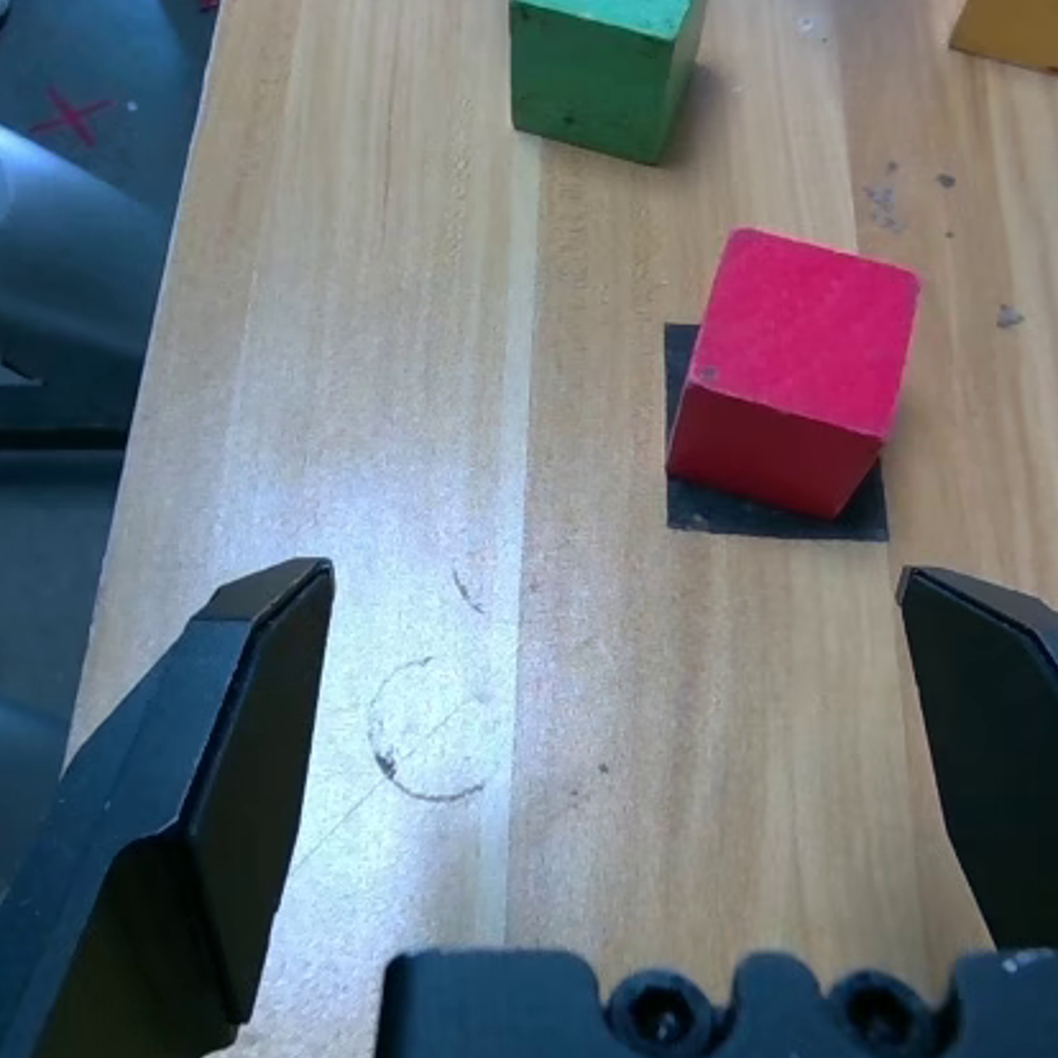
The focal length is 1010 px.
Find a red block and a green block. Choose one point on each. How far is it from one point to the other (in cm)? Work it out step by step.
Red block: pixel (788, 402), depth ≈ 19.7 cm
Green block: pixel (606, 11), depth ≈ 23.6 cm
Offset in the image plane ≈ 10.4 cm
Depth offset = 23.6 − 19.7 = 3.9 cm
Total distance = √(offset in the image plane² + depth offset²) = √(10.4² + 3.9²) = 11.1 cm
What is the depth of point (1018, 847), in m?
0.097
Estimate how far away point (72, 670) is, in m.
1.005
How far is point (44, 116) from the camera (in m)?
1.272
